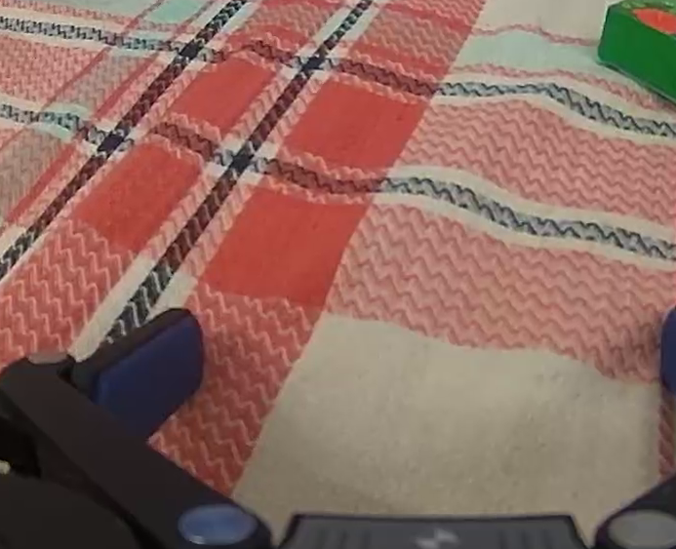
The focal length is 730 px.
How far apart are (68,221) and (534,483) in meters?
0.129

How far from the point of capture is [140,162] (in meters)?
0.196

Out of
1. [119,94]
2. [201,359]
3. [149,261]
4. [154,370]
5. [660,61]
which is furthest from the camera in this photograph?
[119,94]

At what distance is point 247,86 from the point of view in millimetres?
217

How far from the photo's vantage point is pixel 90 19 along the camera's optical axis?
258 millimetres

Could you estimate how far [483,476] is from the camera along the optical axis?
5.05 inches

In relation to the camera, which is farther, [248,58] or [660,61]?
[248,58]

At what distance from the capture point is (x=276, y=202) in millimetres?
182

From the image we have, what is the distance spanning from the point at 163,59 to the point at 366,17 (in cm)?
7.2

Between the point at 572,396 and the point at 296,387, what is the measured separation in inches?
2.14

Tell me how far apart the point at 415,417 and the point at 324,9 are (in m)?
0.166

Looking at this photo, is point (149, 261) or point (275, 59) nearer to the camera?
point (149, 261)

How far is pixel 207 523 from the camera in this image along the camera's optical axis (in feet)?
0.225

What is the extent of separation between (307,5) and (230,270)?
5.04 inches

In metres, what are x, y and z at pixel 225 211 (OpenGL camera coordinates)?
(-0.028, 0.015, -0.181)

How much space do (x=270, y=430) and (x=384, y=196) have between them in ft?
0.228

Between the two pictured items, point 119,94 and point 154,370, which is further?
point 119,94

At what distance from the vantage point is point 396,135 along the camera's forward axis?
197mm

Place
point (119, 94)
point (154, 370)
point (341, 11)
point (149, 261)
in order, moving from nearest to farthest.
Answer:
point (154, 370) → point (149, 261) → point (119, 94) → point (341, 11)

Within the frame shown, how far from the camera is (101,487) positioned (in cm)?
7.3

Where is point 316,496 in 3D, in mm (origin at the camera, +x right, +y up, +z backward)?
(-5, -41, -129)

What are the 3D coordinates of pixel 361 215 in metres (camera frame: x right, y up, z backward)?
(0.006, 0.014, -0.176)

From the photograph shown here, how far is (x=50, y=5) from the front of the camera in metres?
0.269
